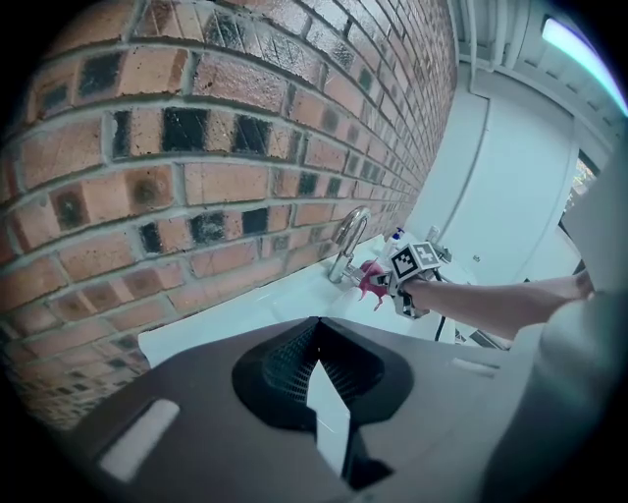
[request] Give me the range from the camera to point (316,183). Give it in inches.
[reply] 10.7 in
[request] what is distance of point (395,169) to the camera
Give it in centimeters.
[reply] 50.7 cm
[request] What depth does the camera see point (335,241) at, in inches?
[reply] 11.0 in
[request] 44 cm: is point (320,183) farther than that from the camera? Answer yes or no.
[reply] No
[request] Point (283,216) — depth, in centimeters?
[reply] 26.1 cm
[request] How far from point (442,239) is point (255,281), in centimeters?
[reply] 170.9 cm
